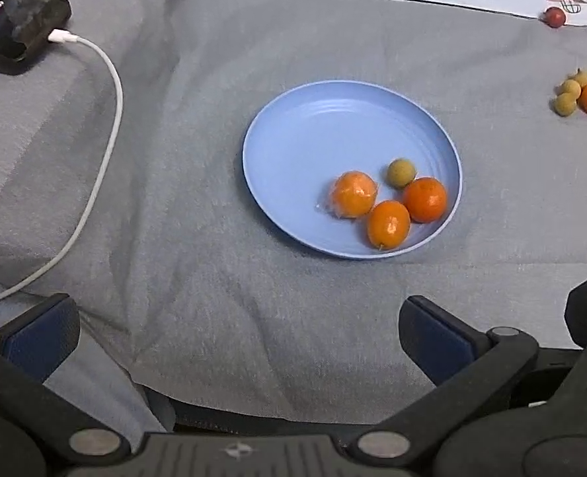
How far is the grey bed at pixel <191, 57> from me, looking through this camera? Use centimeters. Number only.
50.5
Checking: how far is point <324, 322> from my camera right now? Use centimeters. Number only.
37.1
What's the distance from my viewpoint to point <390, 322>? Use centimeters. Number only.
37.3
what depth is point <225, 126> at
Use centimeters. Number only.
46.3
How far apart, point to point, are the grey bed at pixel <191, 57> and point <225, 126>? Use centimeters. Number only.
11.0
